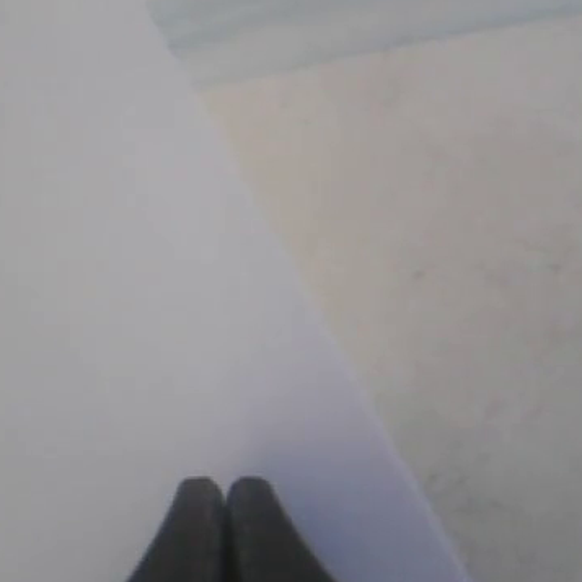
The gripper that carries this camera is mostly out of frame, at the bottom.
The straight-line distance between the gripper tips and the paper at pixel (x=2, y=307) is 0.06 m.
